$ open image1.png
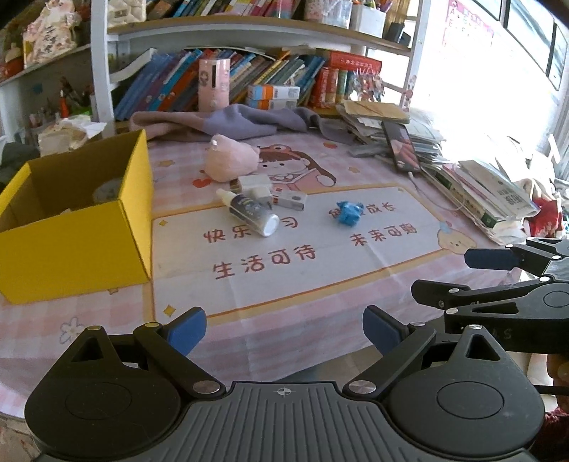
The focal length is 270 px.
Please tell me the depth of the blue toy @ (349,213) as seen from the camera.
15.4 in
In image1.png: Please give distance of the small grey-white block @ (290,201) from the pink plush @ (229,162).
4.8 in
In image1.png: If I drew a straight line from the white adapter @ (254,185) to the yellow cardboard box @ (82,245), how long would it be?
10.8 in
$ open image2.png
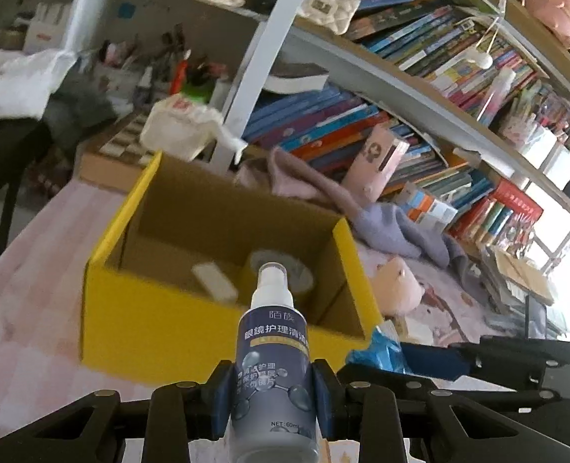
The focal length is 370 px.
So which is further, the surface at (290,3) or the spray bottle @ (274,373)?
The surface at (290,3)
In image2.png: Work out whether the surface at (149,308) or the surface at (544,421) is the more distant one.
The surface at (149,308)
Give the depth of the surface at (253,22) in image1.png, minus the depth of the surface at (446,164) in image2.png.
-12.1 in
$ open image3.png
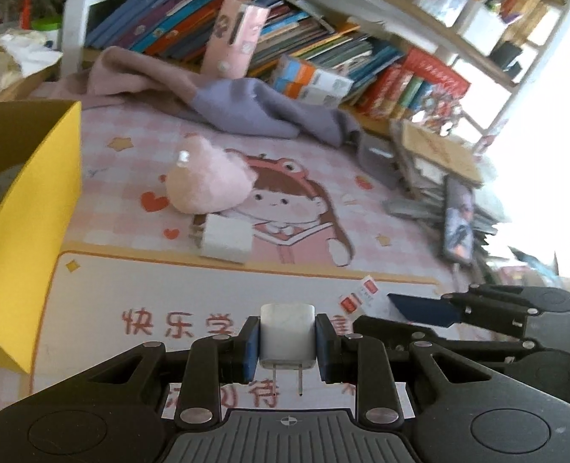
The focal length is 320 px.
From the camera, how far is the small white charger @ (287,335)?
4.9 in
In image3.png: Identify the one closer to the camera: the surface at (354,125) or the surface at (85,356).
The surface at (85,356)
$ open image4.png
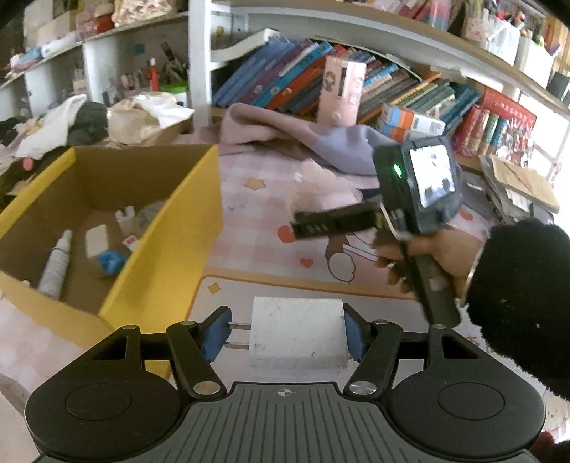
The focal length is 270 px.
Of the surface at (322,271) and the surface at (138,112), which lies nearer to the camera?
The surface at (322,271)
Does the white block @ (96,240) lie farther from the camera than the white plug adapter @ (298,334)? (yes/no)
Yes
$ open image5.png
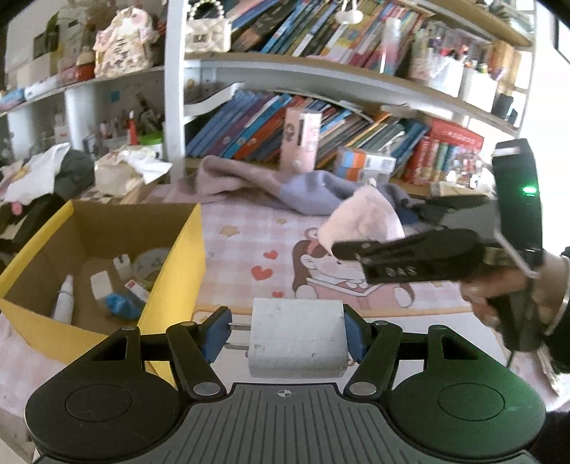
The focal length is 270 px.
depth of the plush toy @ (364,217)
9.5 in
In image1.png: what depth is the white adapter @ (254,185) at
16.4 in
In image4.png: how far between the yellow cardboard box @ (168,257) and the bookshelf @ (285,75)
20.5 in
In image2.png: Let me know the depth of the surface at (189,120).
20.2 in
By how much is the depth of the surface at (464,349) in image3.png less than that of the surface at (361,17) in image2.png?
21.1 in
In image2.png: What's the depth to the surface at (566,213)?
35.1 in
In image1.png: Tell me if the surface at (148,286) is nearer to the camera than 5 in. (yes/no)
No
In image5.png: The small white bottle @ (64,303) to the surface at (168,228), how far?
7.8 in
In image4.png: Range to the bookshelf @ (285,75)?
20.4 in
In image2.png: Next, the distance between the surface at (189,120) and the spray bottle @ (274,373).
18.3 in
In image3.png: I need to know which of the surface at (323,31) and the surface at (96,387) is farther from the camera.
The surface at (323,31)
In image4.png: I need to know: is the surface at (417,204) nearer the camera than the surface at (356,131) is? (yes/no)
Yes
